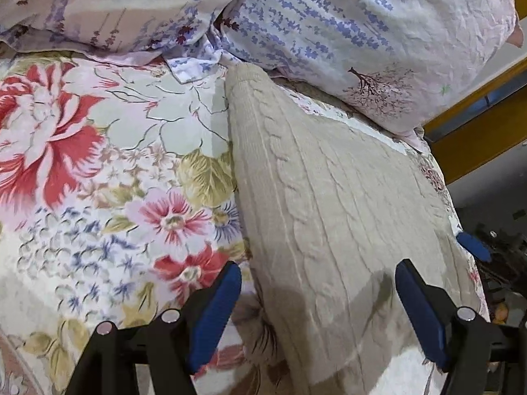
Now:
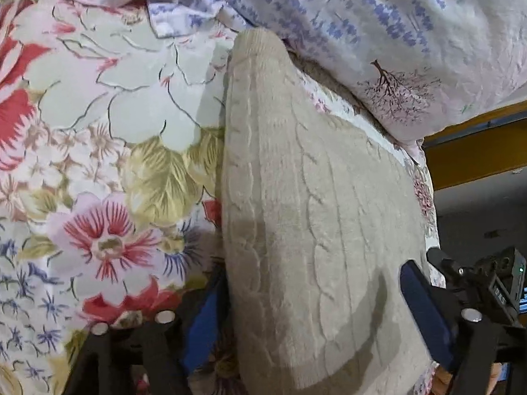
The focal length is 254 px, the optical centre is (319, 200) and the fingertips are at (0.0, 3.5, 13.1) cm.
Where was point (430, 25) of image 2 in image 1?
[385, 27]
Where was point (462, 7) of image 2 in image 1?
[408, 3]
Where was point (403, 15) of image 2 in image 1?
[361, 25]
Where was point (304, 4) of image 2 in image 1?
[282, 38]
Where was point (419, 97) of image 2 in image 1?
[399, 89]
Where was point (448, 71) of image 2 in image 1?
[414, 60]
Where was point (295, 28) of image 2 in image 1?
[280, 58]
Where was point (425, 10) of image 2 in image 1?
[377, 16]
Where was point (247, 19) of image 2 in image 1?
[242, 59]
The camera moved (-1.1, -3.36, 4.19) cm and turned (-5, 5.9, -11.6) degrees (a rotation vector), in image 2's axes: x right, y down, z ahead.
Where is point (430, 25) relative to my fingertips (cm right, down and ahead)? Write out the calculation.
Match in image 1: (385, 27)
Lens distortion: too large to triangulate
Depth by eye ≈ 17.0 cm
Right of the camera ≈ 9.9 cm
Down from the camera ≈ -15.6 cm
Offset = (right, down, depth) - fingertips = (9.9, -15.6, 17.0) - (0.0, 3.5, 13.1) = (9.9, -19.1, 3.9) cm
Between the fingers? no
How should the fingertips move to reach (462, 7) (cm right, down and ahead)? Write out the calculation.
Match in image 1: (408, 3)
Lens distortion: too large to triangulate
Depth by eye ≈ 15.1 cm
Right of the camera ≈ 13.0 cm
Down from the camera ≈ -17.5 cm
Offset = (right, down, depth) - fingertips = (13.0, -17.5, 15.1) - (0.0, 3.5, 13.1) = (13.0, -21.0, 2.0) cm
Between the fingers? no
